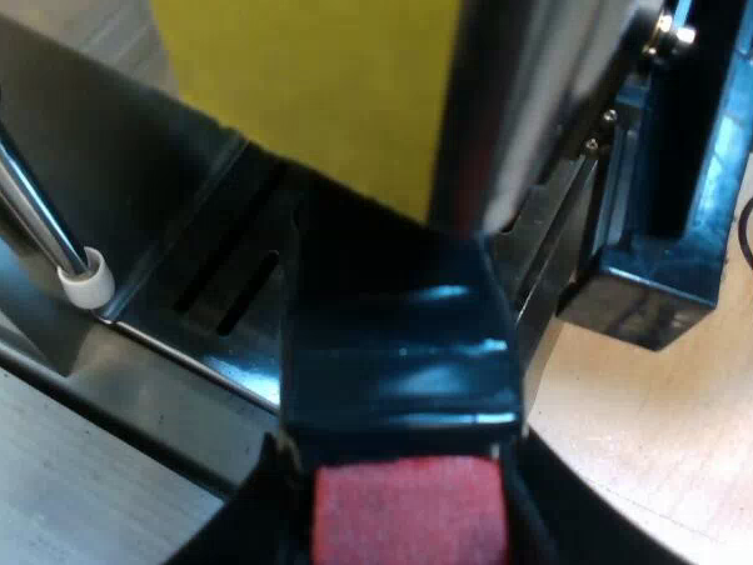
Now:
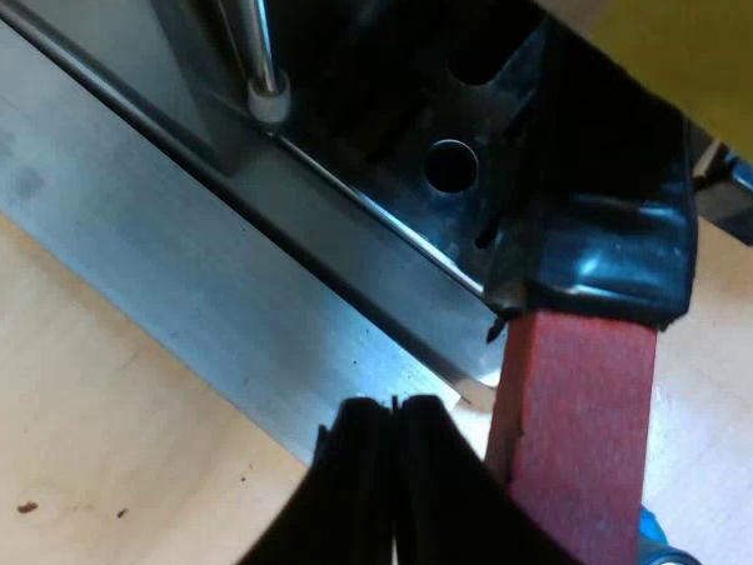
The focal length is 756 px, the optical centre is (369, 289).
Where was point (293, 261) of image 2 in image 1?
[146, 458]
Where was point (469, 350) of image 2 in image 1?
hidden
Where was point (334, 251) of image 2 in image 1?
[193, 437]
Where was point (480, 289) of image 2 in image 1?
hidden
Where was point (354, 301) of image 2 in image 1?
[222, 491]
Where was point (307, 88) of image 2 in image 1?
[145, 269]
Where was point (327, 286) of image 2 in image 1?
[188, 479]
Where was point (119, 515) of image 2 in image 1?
out of view
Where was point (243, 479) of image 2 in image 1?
out of view
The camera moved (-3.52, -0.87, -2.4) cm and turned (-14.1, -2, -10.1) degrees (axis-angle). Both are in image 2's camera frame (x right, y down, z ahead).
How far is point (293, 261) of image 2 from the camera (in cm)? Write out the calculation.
In image 1: (146, 458)
Lens distortion: small
With the camera's turn undone = (146, 458) rotated by (14.1, 2, 10.1) degrees = (169, 231)
Shift in x = 169 - 293 = -124 px
Pixels from centre = 169 - 369 = -200 px
Depth = (focal length × move right - pixels from centre × move ahead) / shift = (756 × (-3.52) - (-200) × (-2.4)) / (-124) = (-2661.12 - 480) / (-124) = -3141.12 / (-124) = 25.3 cm
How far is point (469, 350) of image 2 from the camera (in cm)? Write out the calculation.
In image 1: hidden, so can't triangulate
Estimated depth ≈ 25.3 cm
